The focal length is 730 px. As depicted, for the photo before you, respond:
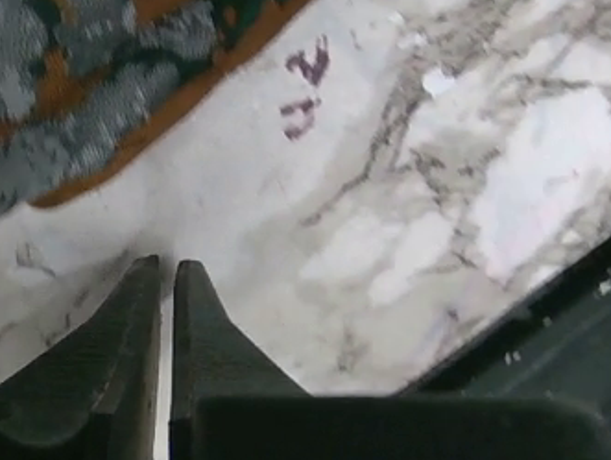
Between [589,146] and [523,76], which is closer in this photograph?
[523,76]

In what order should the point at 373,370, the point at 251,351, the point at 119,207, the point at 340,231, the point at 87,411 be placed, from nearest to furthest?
the point at 87,411, the point at 251,351, the point at 119,207, the point at 340,231, the point at 373,370

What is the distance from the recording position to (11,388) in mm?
81

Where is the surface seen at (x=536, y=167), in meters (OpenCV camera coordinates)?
(0.059, -0.016, 0.196)

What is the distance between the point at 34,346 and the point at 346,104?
8.4 cm

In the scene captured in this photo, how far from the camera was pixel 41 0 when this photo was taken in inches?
2.88

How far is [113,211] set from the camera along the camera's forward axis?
14.3cm

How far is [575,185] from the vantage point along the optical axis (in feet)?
0.674

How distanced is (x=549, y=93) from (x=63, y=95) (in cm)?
14.1

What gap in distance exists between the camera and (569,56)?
0.187 meters

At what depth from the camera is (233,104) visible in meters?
0.147

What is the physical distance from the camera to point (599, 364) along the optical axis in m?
0.240

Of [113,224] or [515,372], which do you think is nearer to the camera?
[113,224]

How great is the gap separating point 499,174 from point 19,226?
0.119 meters

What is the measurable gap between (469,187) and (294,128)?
0.054 meters

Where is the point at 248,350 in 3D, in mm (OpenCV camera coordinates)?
(-8, 16, 97)

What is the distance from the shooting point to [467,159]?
0.183m

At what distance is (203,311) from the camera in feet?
0.368

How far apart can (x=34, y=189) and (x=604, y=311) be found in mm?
191

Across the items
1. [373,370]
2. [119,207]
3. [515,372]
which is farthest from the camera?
[515,372]

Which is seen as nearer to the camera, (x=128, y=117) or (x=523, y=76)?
(x=128, y=117)

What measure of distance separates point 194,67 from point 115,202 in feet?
0.189

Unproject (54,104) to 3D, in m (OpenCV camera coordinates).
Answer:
(-0.029, -0.015, 0.081)
